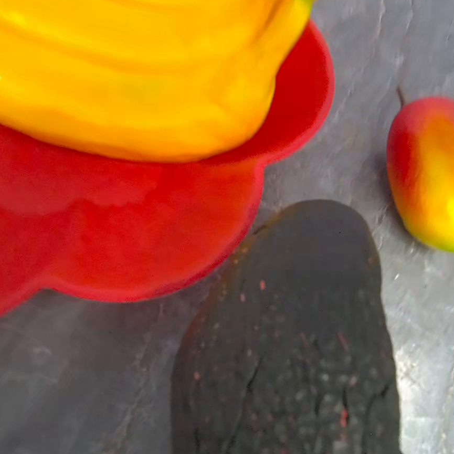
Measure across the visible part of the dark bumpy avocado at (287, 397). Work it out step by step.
Actual span ≈ 4.6 cm
Endpoints: (171, 413), (396, 383)
Span in the image = sqrt((396 - 171)^2 + (413 - 383)^2) = 227 px
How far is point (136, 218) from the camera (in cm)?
16.7
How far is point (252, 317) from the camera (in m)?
0.07
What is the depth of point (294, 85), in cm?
16.9
